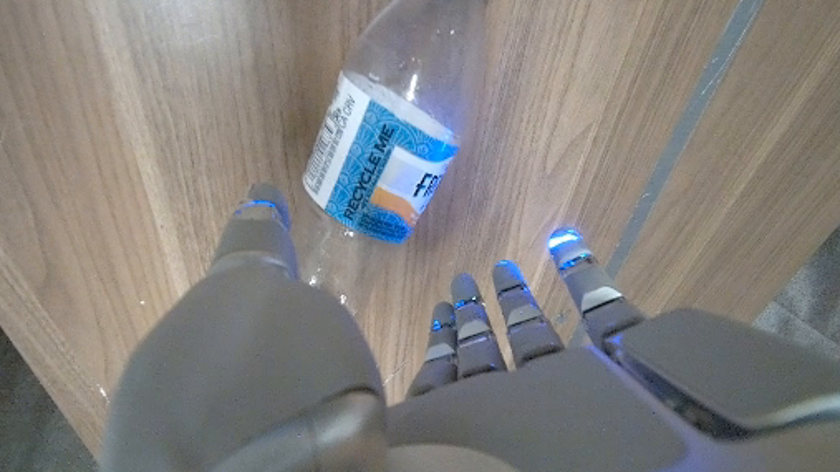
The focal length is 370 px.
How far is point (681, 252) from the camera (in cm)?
34.5
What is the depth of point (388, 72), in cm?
15.5
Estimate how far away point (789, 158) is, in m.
0.307
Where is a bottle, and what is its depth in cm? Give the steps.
Pixel: (401, 113)
Endpoints: (335, 93), (457, 151)
Apparent size = √((457 - 335)² + (151 - 93)²) = 135 px
True size ≈ 5.9 cm
Distance = focal length × true size / apparent size = 370 × 5.9 / 135 = 16.2 cm
